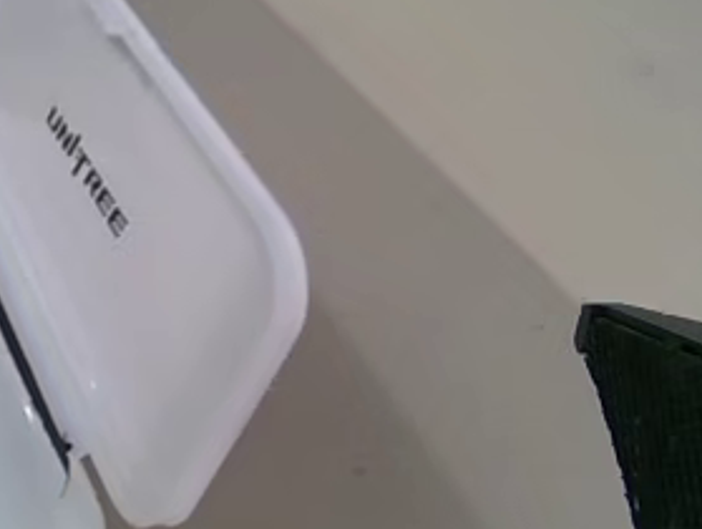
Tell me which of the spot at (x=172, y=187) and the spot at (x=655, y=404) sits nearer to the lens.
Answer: spot at (x=655, y=404)
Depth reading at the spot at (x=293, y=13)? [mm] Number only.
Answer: 459
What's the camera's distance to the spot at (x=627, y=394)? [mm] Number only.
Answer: 99
